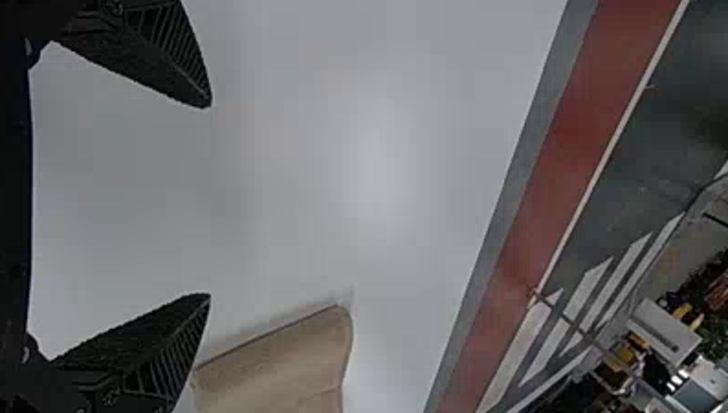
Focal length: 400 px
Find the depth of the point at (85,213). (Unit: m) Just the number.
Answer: 0.250
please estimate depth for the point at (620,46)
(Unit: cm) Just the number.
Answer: 208.1
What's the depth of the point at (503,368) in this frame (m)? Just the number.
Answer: 4.080
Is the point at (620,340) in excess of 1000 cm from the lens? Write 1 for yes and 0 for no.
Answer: 0
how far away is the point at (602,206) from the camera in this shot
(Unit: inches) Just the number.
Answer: 122.8
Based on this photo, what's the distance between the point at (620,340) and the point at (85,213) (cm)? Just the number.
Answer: 802.6
